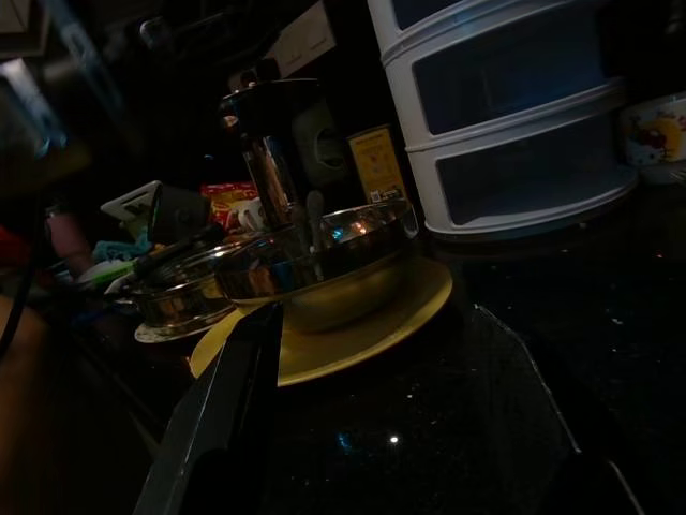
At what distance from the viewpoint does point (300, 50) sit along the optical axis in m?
0.851

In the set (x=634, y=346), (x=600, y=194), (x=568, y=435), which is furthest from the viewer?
(x=600, y=194)

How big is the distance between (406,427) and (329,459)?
0.040 meters

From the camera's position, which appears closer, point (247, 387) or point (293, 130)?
point (247, 387)

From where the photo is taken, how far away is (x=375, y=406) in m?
0.236

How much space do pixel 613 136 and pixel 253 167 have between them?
1.570ft

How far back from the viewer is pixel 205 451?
0.207ft

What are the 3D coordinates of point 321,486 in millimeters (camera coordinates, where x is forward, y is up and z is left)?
(193, -106, 9)

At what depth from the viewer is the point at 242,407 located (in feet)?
0.232

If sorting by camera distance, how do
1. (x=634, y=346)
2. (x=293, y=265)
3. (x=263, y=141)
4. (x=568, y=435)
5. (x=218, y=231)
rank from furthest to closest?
1. (x=218, y=231)
2. (x=263, y=141)
3. (x=293, y=265)
4. (x=634, y=346)
5. (x=568, y=435)

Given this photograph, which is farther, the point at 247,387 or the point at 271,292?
the point at 271,292

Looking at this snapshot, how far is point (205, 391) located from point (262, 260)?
0.298 meters

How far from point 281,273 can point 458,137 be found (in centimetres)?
24.4

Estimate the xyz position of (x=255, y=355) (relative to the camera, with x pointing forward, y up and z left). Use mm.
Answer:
(81, -20, 16)

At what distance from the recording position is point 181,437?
67 mm

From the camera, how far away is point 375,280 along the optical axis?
0.300 metres

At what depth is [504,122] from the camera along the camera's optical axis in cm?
40.3

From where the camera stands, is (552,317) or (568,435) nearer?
(568,435)

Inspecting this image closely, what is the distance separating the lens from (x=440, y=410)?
0.713 feet

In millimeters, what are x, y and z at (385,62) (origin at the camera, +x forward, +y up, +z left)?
(477, 202, -47)

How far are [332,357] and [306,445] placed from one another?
64mm

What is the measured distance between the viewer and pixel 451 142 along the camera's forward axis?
433mm

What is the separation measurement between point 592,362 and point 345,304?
0.487 ft
